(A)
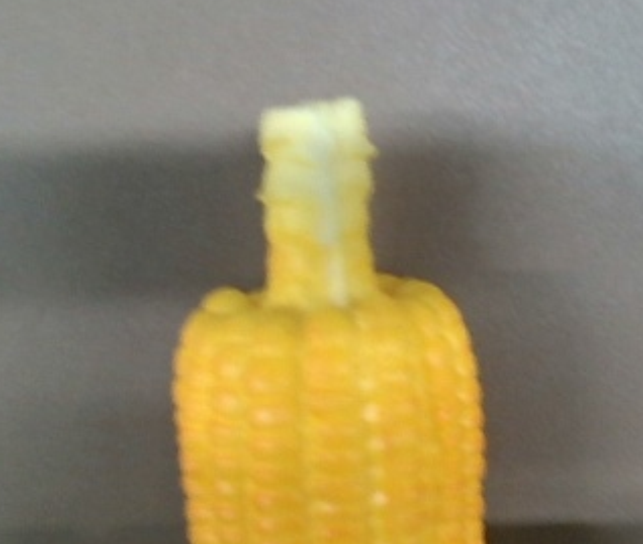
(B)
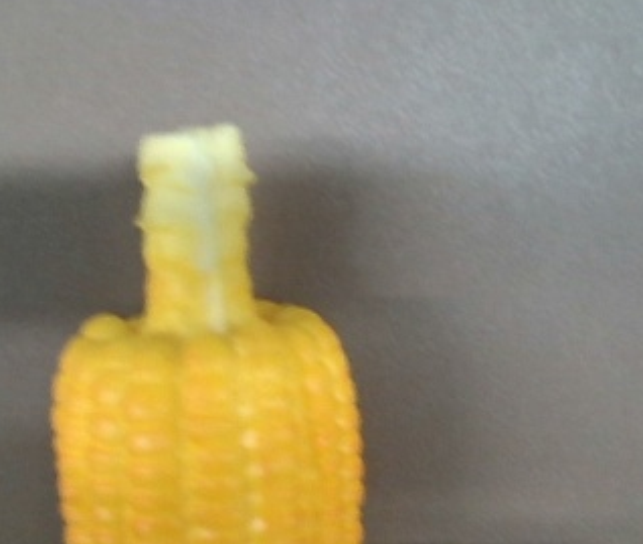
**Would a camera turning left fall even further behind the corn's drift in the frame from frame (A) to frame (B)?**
no

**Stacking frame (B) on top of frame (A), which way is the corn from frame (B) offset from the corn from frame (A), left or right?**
left

